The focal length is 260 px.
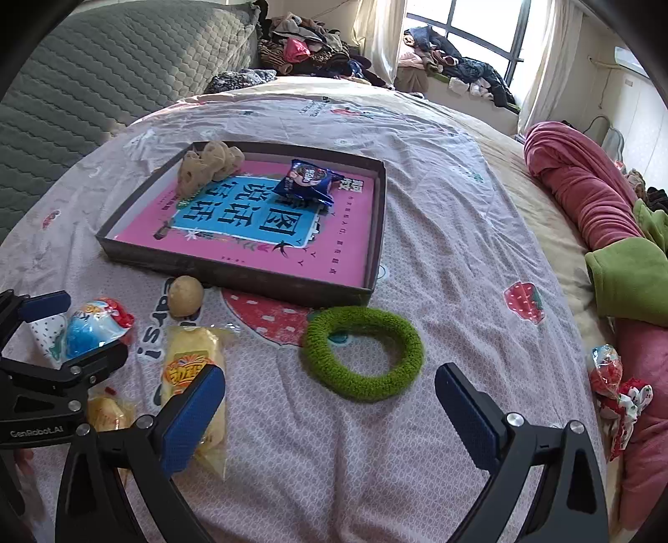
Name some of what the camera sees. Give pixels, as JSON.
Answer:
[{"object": "green ring", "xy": [362, 355]}]

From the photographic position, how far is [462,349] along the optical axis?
0.622ft

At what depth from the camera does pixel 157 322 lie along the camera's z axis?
0.590 ft

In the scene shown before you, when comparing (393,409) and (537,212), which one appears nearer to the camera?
(393,409)

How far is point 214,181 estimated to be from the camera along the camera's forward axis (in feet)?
0.961

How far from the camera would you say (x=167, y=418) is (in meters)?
0.066

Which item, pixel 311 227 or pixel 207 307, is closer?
pixel 207 307

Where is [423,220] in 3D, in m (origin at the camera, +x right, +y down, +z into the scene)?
(0.112, -0.087, 0.290)

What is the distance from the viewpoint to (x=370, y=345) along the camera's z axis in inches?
7.44

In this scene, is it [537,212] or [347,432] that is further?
[537,212]

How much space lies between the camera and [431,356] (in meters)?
0.184

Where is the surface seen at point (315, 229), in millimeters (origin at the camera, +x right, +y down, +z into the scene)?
(-17, -64, 260)

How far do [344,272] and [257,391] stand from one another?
124 millimetres

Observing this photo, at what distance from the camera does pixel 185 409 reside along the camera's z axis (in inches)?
2.91

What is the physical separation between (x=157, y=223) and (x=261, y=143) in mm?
188

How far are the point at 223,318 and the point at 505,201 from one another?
0.478 m

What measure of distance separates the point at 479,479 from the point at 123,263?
37.7 centimetres

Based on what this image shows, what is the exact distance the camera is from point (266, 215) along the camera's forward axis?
26.6 cm
